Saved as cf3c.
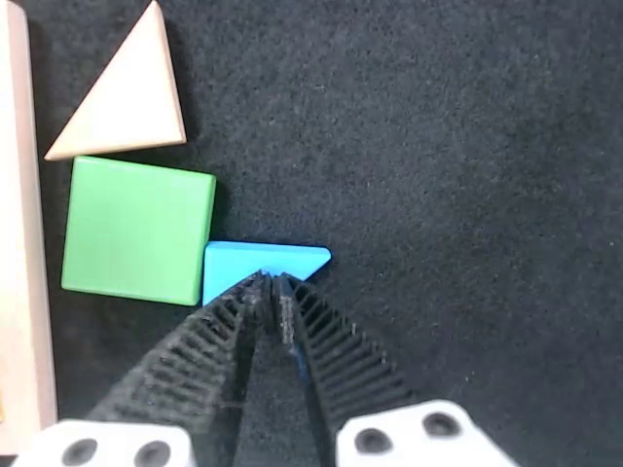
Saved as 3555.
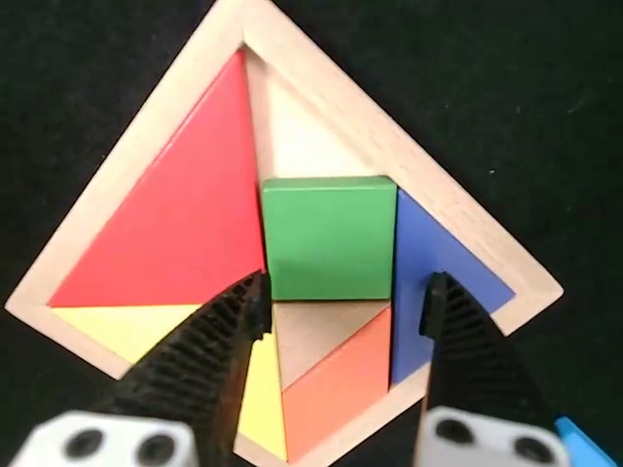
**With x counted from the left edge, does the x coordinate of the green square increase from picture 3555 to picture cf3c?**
No.

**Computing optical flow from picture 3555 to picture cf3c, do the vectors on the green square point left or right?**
Left.

